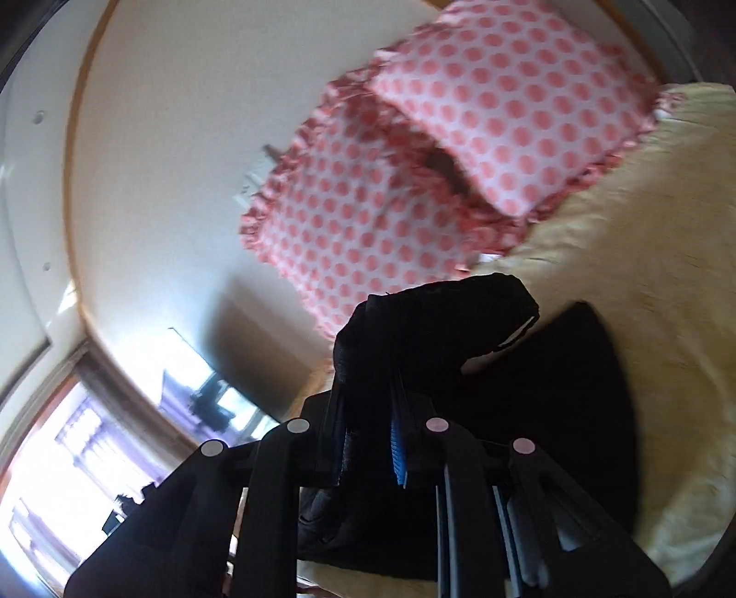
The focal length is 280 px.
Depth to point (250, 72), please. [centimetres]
49.2

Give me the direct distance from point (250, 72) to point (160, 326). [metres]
1.185

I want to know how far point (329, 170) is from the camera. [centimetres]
50.7

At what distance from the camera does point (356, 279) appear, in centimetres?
56.1

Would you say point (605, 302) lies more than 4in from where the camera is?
yep

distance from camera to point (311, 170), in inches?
20.8

